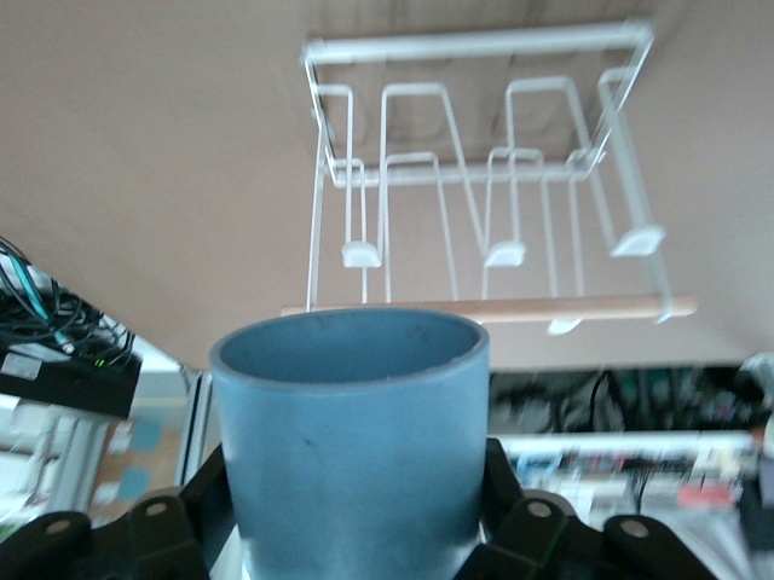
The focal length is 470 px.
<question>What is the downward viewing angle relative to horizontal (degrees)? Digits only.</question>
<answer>28</answer>
